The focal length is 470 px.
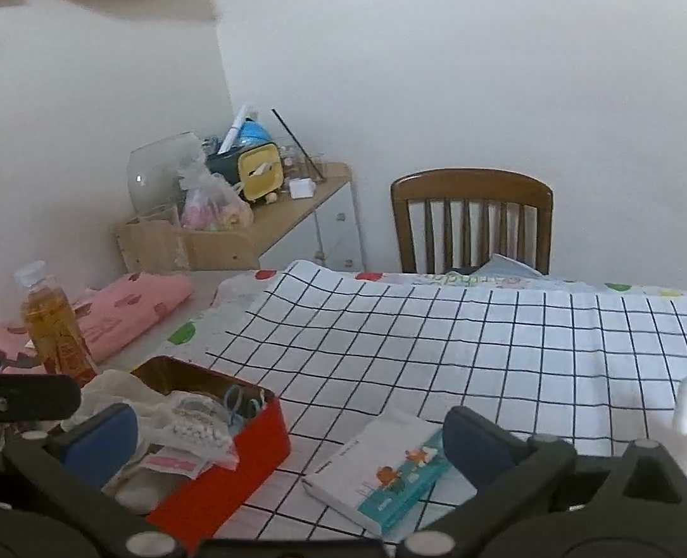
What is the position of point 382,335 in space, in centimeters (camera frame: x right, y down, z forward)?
(5.0, 7.2, 60.2)

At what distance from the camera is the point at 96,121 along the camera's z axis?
915 millimetres

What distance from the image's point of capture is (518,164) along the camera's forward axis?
1.235 m

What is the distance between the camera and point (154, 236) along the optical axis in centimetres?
90.9

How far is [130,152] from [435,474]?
99.7 centimetres

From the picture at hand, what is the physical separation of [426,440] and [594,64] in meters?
1.140

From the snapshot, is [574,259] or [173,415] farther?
[574,259]

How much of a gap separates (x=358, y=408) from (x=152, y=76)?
1030mm

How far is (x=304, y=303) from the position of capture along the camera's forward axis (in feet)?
2.300

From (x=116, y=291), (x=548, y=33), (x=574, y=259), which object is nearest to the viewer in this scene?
(x=116, y=291)

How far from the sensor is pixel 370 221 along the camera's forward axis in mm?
1459

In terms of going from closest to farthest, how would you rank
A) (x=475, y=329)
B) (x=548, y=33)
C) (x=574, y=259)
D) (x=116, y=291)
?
(x=475, y=329), (x=116, y=291), (x=548, y=33), (x=574, y=259)

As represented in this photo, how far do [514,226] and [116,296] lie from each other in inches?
39.25

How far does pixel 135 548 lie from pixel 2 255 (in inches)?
35.27

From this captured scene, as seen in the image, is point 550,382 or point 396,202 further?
point 396,202

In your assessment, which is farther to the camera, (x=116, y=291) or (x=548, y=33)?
(x=548, y=33)

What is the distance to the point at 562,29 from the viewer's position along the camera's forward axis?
3.378 feet

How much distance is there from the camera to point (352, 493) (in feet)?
1.138

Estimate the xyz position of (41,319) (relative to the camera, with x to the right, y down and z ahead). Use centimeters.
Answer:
(-36.6, 4.6, 48.8)

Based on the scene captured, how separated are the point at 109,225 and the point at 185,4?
0.728m

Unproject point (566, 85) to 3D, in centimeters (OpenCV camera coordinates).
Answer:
(61.0, -52.0, 109.5)

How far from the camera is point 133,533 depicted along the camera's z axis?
5.4 cm

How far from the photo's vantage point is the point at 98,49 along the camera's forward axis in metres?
0.894
